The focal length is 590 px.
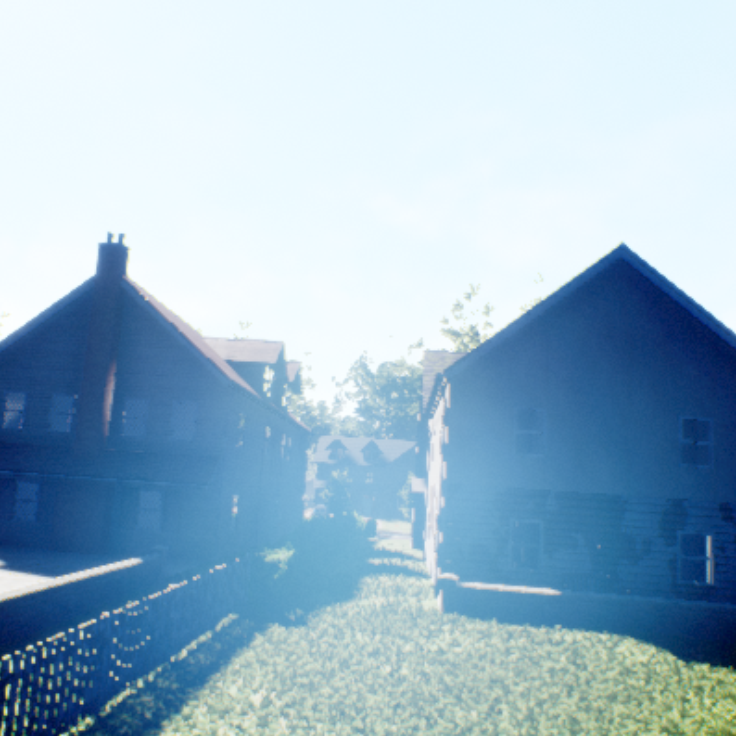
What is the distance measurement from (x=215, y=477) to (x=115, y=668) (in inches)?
582

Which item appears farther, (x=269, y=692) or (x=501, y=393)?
(x=501, y=393)

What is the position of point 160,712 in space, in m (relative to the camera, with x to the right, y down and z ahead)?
(-2.79, 4.65, 7.52)

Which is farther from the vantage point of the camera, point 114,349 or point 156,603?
point 114,349

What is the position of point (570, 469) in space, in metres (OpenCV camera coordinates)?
(6.29, 3.27, 18.40)

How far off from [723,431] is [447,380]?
8582 mm

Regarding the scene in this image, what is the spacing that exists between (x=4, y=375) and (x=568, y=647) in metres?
22.9

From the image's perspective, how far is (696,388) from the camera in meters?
18.7

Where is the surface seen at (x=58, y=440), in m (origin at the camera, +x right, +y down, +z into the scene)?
(-12.27, 2.96, 23.08)

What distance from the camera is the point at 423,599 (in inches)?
669

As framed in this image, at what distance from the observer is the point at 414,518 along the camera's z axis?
31931 millimetres

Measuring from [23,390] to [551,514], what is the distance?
20.6 meters

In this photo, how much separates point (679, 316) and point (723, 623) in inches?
365

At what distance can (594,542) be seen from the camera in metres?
17.9

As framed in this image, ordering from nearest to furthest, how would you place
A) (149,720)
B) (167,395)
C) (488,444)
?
(149,720) < (488,444) < (167,395)

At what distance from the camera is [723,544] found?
17.7 m

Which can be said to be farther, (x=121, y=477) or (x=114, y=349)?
(x=114, y=349)

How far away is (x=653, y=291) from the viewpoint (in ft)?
63.8

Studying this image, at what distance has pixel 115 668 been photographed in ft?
25.7

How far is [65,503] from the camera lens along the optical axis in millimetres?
21930

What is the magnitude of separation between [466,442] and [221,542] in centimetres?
1089

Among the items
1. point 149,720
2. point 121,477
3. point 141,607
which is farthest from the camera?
point 121,477

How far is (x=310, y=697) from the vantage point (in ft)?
27.1
